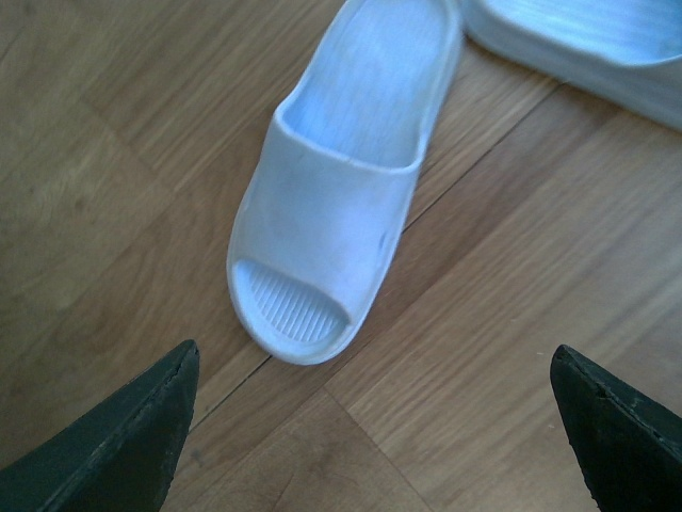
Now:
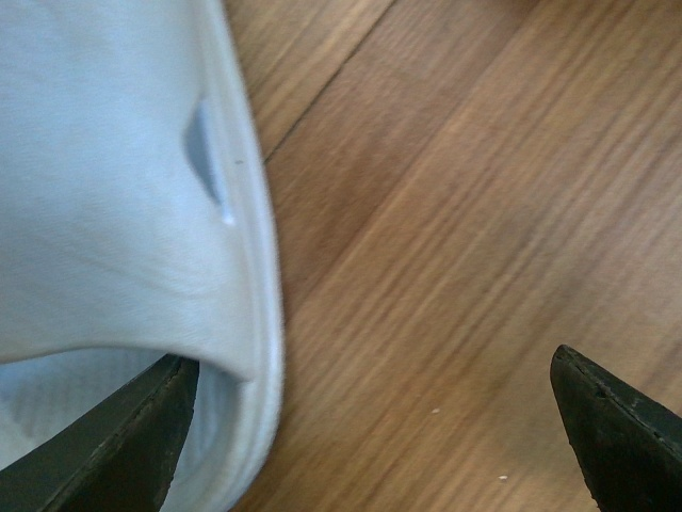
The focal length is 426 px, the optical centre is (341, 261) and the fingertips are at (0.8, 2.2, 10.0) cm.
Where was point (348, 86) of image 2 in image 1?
[494, 159]
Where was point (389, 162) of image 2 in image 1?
[509, 200]
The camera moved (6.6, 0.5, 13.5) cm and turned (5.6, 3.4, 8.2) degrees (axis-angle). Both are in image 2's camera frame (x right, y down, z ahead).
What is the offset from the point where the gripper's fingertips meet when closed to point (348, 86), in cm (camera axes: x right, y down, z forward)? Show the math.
In image 1: (494, 159)
Lens distortion: small
Corrected for the turn = (494, 159) rotated by (-5.6, -3.4, -8.2) degrees = (451, 185)
Disparity in x = 451 - 348 = 103 px
Pixels from centre = 451 - 341 = 110 px
Depth = (focal length · move right - pixels from centre · move ahead) / disparity = (426 · 6.6 - 110 · 13.5) / 103 = (2811.6 - 1485) / 103 = 1326.6 / 103 = 12.9 cm
Right of the camera = (x - centre x) · depth / focal length = (348 - 341) · 12.9 / 426 = 0.2 cm
Down from the camera = (y - centre y) · depth / focal length = (86 - 261) · 12.9 / 426 = -5.3 cm
Offset = (right, down, depth) - fingertips = (0.2, -5.3, 12.9) - (0.8, 2.2, 10.0) = (-0.6, -7.5, 2.9) cm
Between the fingers? no
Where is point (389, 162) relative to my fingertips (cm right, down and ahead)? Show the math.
In image 1: (509, 200)
Lens distortion: small
Corrected for the turn = (509, 200) rotated by (-5.6, -3.4, -8.2) degrees = (472, 222)
Disparity in x = 472 - 389 = 83 px
Pixels from centre = 472 - 341 = 131 px
Depth = (focal length · move right - pixels from centre · move ahead) / disparity = (426 · 6.6 - 131 · 13.5) / 83 = (2811.6 - 1768.5) / 83 = 1043.1 / 83 = 12.6 cm
Right of the camera = (x - centre x) · depth / focal length = (389 - 341) · 12.6 / 426 = 1.4 cm
Down from the camera = (y - centre y) · depth / focal length = (162 - 261) · 12.6 / 426 = -2.9 cm
Offset = (right, down, depth) - fingertips = (1.4, -2.9, 12.6) - (0.8, 2.2, 10.0) = (0.6, -5.1, 2.6) cm
Between the fingers? no
